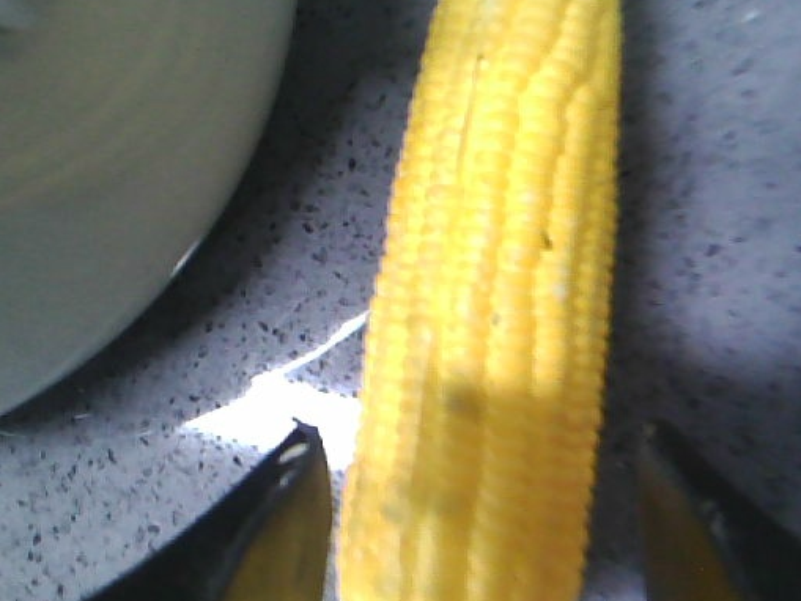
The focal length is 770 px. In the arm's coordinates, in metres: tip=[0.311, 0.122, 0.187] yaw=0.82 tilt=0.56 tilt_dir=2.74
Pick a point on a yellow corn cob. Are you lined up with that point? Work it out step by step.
Yellow corn cob: at (468, 496)
Going straight down, the gripper lands at: (506, 467)
Gap right in the picture: about -0.007 m
Gap up in the picture: about -0.005 m
Picture right, in the arm's axes = (cos(yaw), sin(yaw)) = (cos(0.82), sin(0.82)) = (0.682, 0.731)
Picture up, in the arm's axes = (-sin(yaw), cos(yaw)) = (-0.731, 0.682)
Move = gap right * picture right + gap up * picture up = -0.007 * (0.682, 0.731) + (-0.005) * (-0.731, 0.682) = (-0.001, -0.009) m
Goal = tip + move = (0.311, 0.122) + (-0.001, -0.009) = (0.310, 0.113) m
Distance to move = sqrt((-0.001)^2 + (-0.009)^2) = 0.009 m
Lined up (within 0.02 m)? 0.009 < 0.02, so yes
